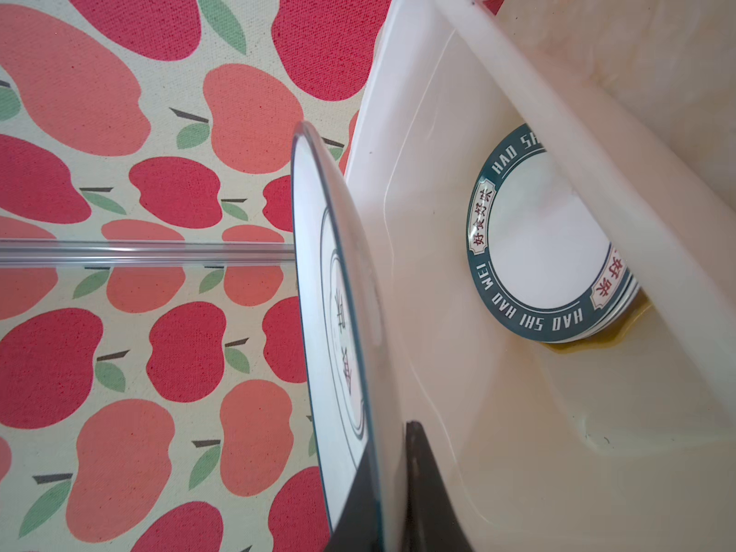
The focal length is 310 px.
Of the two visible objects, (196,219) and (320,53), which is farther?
(196,219)

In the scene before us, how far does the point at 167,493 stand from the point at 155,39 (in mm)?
633

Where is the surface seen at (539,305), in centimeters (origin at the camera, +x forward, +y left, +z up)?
(26.6, -15.6, -2.4)

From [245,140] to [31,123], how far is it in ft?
0.846

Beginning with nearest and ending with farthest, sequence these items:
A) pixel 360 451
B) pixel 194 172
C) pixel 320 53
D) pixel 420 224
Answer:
pixel 360 451 → pixel 420 224 → pixel 320 53 → pixel 194 172

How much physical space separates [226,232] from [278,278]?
0.493 feet

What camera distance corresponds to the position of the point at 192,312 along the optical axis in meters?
0.689

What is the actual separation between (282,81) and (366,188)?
21.4 centimetres

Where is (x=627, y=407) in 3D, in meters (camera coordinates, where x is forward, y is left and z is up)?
(0.235, -0.210, -0.100)

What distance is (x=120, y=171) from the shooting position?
52.9cm

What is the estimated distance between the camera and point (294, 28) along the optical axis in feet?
1.218

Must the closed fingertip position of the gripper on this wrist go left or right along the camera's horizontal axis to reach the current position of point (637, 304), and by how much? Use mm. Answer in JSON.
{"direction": "right", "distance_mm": 178}

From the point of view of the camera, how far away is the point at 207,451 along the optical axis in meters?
0.604

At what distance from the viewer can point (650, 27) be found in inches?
8.19

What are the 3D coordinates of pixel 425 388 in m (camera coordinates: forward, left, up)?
(0.268, -0.051, -0.090)

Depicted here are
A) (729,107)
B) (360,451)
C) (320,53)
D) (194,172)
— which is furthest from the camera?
(194,172)

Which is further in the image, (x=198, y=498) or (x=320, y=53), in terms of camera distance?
(x=198, y=498)

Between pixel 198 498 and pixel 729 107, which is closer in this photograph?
pixel 729 107

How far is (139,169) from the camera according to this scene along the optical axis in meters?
0.529

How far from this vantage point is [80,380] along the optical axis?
1.942ft

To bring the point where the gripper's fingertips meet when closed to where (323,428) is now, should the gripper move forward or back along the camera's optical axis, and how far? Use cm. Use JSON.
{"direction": "forward", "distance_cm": 9.3}

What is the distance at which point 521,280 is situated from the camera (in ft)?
0.934

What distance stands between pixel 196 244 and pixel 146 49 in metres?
0.407

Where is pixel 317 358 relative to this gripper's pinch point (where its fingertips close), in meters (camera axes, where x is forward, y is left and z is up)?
(0.093, 0.037, 0.002)

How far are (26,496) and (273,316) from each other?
1.381ft

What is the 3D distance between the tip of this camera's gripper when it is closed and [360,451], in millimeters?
54

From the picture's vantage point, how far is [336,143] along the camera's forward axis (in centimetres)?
53.0
